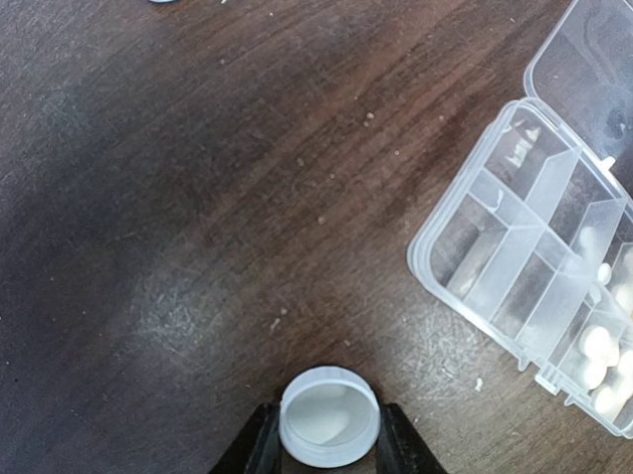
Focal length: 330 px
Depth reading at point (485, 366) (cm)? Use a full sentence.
The photo places point (485, 366) at a depth of 9.5 cm.
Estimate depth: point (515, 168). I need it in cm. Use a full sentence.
The photo places point (515, 168) at a depth of 9.3 cm.
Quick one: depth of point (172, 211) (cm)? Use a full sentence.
The range from the camera to point (172, 211) is 9.8 cm.
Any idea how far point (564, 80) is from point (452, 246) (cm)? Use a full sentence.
The vector from point (564, 80) to point (452, 246) has a length of 8.5 cm.
